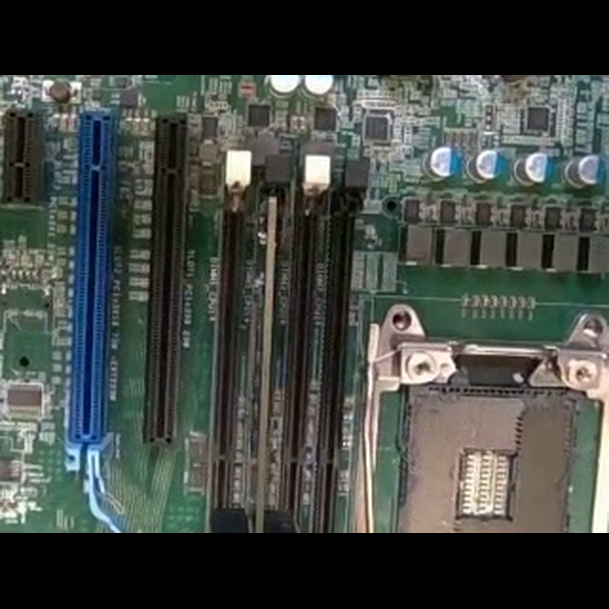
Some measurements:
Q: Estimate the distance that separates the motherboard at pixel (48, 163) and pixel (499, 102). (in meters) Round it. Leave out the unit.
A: 0.13
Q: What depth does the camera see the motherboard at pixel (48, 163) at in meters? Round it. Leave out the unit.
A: 0.20
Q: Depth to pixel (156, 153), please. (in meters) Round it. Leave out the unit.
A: 0.20
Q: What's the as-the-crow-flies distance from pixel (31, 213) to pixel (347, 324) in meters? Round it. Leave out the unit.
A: 0.10
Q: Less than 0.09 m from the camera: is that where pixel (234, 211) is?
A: no
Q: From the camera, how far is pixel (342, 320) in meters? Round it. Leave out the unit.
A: 0.21
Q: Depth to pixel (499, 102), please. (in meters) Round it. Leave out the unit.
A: 0.22
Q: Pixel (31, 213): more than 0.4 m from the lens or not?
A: no
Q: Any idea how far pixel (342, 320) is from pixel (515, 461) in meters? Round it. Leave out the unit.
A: 0.07
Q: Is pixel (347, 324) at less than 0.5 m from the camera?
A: yes
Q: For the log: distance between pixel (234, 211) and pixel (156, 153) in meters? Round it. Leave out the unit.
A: 0.03
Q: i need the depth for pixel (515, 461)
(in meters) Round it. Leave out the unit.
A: 0.23
